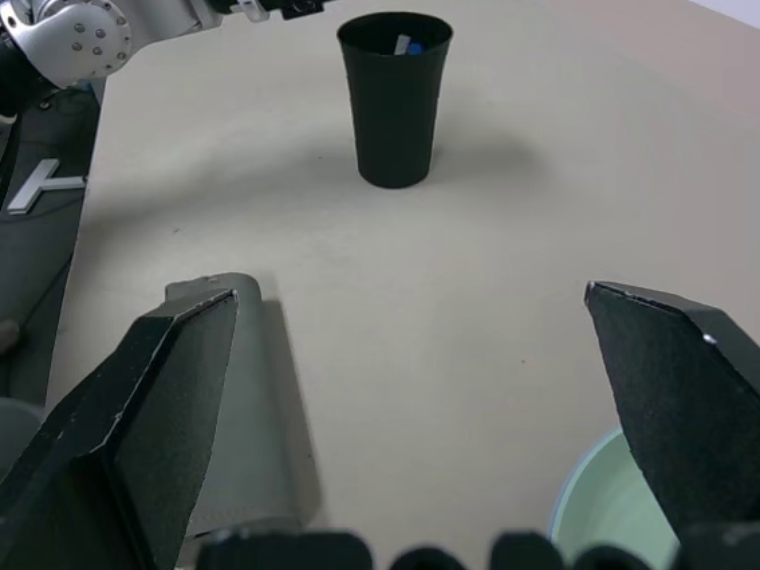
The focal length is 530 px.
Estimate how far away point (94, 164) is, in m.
0.46
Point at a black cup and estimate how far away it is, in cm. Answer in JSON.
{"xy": [386, 107], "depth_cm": 36.7}
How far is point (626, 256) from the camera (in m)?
0.34
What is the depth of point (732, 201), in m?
0.38
